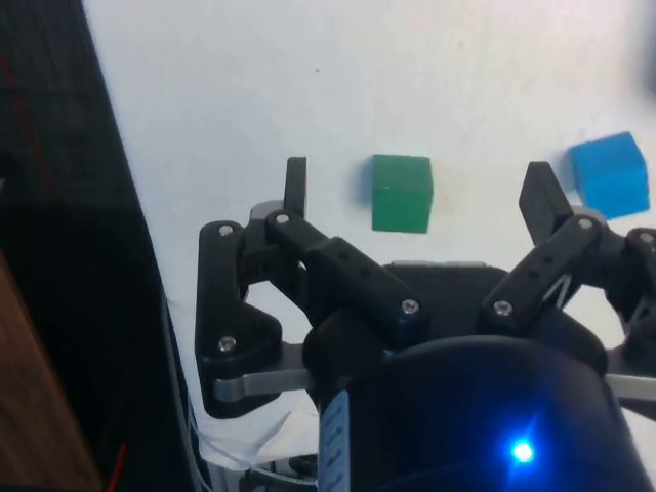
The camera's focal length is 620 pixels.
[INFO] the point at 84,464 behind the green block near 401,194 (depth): 50 centimetres
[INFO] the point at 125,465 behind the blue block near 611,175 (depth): 63 centimetres
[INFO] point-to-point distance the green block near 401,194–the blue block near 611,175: 17 centimetres
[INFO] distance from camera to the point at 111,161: 155 centimetres
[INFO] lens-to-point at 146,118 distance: 55 centimetres
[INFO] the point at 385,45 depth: 49 centimetres
